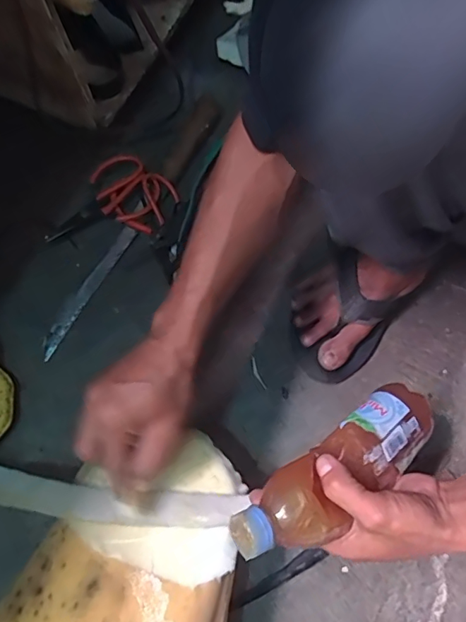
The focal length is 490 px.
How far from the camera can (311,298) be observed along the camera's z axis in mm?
623

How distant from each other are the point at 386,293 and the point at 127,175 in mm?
387

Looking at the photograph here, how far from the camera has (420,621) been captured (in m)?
0.53

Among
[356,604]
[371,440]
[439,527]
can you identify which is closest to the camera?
[439,527]

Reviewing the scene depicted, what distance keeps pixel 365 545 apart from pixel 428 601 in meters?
0.23

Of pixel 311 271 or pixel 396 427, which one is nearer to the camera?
pixel 396 427

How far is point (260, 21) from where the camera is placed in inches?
12.98

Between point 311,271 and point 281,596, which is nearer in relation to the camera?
point 281,596

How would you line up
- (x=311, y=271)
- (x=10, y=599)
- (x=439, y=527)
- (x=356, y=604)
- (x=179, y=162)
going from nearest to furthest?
(x=439, y=527) → (x=10, y=599) → (x=356, y=604) → (x=311, y=271) → (x=179, y=162)

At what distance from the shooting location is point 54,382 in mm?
608

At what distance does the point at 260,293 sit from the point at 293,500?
331mm

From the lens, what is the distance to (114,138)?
0.71m

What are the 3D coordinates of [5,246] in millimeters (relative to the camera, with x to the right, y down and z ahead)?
(-320, -91, 686)

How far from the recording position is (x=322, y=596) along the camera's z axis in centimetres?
53.8

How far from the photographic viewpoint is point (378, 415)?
0.43 metres

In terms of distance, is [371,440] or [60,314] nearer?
[371,440]

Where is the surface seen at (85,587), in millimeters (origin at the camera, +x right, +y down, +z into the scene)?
(-136, 253, 447)

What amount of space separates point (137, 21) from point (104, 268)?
44.2 cm

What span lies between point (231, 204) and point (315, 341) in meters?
0.25

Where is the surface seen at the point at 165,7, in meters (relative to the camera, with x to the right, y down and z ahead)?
(-0.101, -0.456, 0.734)

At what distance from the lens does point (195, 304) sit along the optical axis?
41.0 cm

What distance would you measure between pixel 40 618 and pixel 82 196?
1.623 ft

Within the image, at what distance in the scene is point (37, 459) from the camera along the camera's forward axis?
23.42 inches
